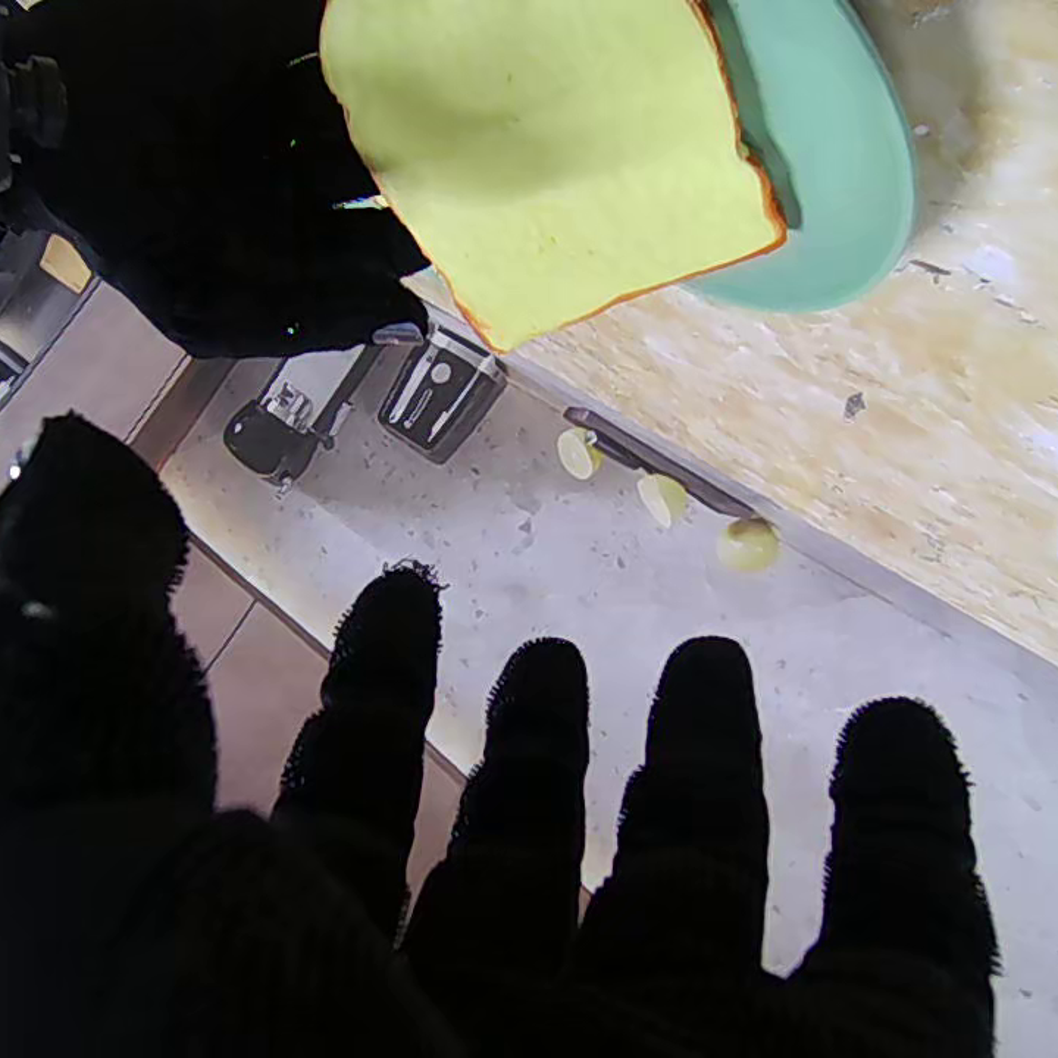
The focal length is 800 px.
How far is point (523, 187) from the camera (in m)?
0.238
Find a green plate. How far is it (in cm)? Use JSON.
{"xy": [819, 108], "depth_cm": 18.8}
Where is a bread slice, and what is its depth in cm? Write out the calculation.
Pixel: (570, 178)
Edges: (382, 189), (721, 60)
Span in the image = √((721 − 382)² + (189 − 60)²) = 363 px
True span ≈ 10.1 cm
Distance from the camera = focal length × true span / span in the image = 800 × 10.1 / 363 = 22.3 cm
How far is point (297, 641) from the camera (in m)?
0.743
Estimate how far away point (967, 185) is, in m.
0.197
